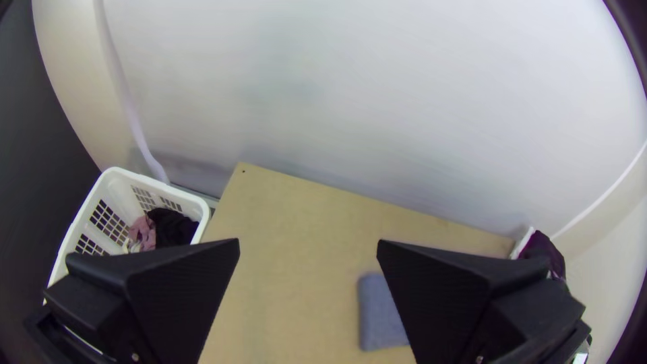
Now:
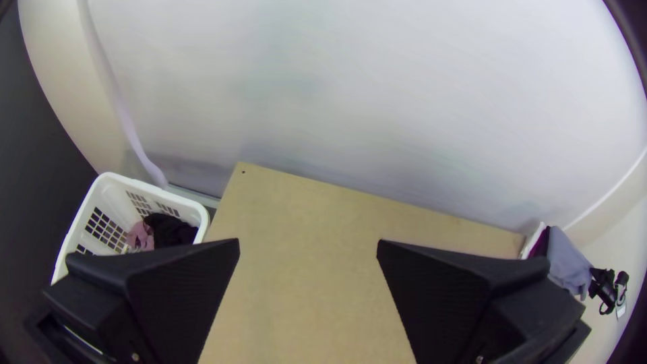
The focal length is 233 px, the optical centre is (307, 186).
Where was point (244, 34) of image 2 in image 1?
[250, 43]
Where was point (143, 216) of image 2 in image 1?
[146, 210]
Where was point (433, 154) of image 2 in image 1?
[423, 159]
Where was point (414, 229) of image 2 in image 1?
[404, 230]
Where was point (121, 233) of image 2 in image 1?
[124, 227]
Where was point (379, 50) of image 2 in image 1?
[372, 61]
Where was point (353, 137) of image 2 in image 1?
[347, 142]
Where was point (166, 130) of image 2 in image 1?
[171, 129]
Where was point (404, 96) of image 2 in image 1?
[395, 103]
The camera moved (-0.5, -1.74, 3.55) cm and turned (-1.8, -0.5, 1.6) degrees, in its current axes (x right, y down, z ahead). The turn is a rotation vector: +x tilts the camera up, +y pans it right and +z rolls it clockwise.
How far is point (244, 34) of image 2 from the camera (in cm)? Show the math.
Match in image 1: (250, 43)
Lens distortion: too large to triangulate
Estimated depth ≈ 33.3 cm
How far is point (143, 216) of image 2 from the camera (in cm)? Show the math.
Match in image 1: (146, 210)
Lens distortion: too large to triangulate
Estimated depth ≈ 60.1 cm
